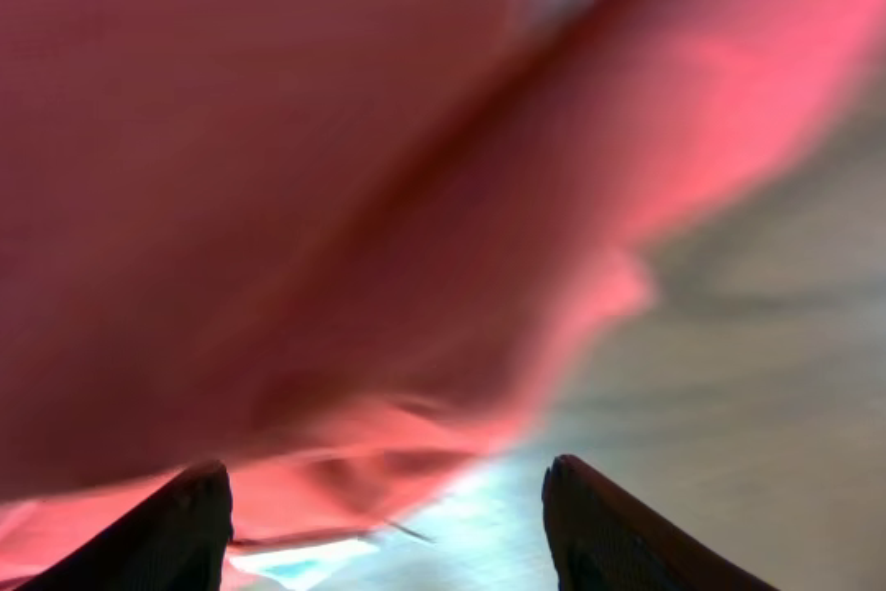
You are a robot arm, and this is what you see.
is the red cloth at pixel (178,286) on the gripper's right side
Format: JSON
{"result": false}
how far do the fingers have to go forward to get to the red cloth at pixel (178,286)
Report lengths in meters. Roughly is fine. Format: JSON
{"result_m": 0.05}
